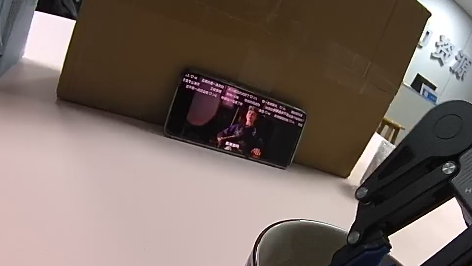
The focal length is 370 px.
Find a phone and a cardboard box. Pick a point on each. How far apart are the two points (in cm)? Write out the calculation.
Phone: at (235, 118), depth: about 44.8 cm
Cardboard box: at (238, 32), depth: about 41.2 cm
Offset in the image plane: about 10.1 cm
Depth offset = 44.8 - 41.2 = 3.6 cm
Distance = sqrt(offset in the image plane^2 + depth offset^2) = sqrt(10.1^2 + 3.6^2) = 10.7 cm
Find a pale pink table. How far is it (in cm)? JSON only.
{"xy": [46, 170], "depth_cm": 25.6}
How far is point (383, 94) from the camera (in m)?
0.518
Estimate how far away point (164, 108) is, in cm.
43.3
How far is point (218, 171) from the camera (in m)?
0.405
